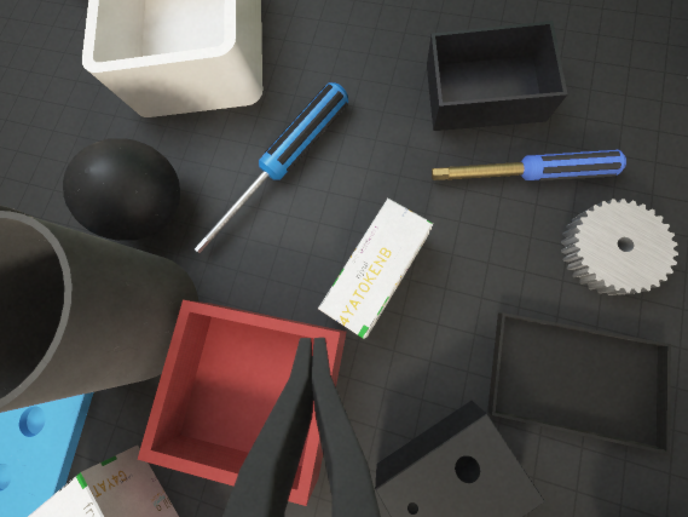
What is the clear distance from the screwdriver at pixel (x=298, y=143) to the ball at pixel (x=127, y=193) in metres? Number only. 0.023
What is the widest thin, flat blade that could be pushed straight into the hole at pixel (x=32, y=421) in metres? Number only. 0.017
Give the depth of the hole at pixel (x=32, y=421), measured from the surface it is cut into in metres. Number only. 0.005
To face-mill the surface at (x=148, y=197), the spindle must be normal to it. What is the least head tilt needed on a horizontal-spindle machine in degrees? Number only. 27
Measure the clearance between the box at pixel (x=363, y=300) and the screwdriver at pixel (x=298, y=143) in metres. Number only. 0.069
